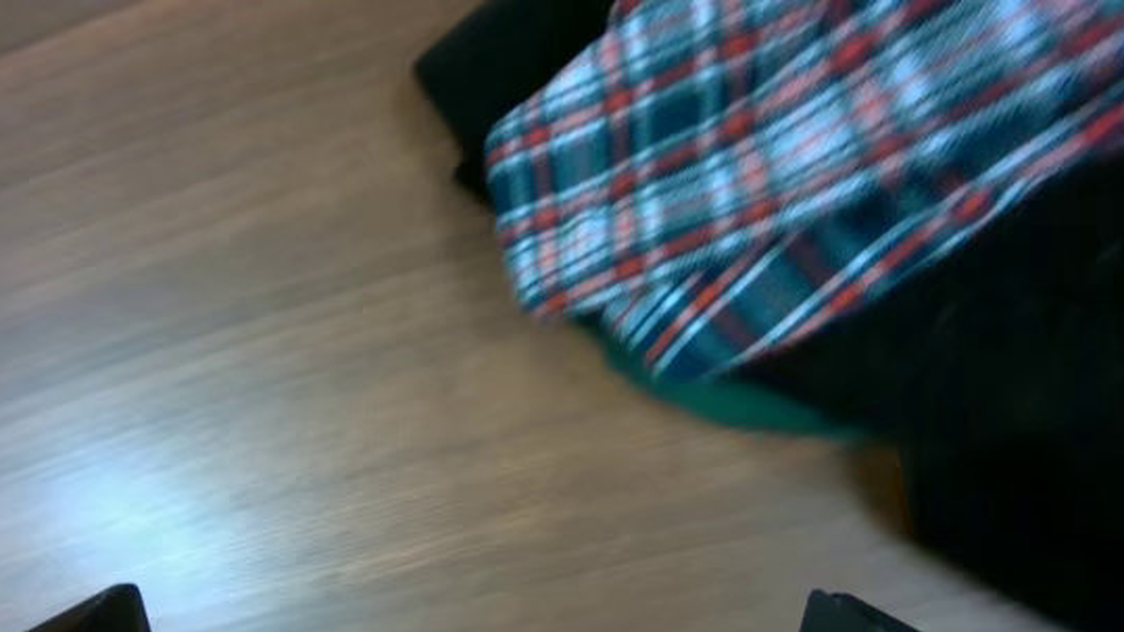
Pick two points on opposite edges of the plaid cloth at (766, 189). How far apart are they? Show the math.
Real span ≈ 20.2 cm
Edge pixels: (491, 189), (1033, 189)
Apparent span = 1033 − 491 = 542 px
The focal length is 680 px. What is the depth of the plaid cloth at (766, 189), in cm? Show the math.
Distance = focal length × real span / apparent span = 680 × 20.2 / 542 = 25.3 cm
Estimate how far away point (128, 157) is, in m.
0.41
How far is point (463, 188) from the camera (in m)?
0.35
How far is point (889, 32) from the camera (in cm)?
21.1
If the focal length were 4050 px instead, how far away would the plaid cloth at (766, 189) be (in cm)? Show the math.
Distance = focal length × real span / apparent span = 4050 × 20.2 / 542 = 150.9 cm
